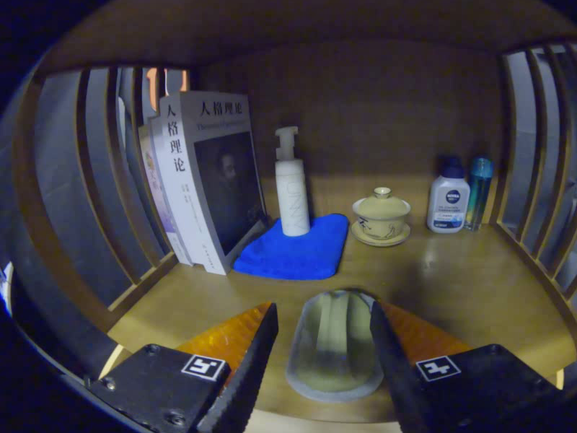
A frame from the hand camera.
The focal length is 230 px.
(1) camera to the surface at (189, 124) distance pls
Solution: 22.4 cm
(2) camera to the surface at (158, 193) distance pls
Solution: 28.0 cm
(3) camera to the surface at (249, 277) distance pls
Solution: 28.9 cm
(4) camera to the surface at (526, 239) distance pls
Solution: 18.8 cm
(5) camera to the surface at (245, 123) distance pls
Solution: 33.9 cm
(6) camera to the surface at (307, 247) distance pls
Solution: 30.7 cm
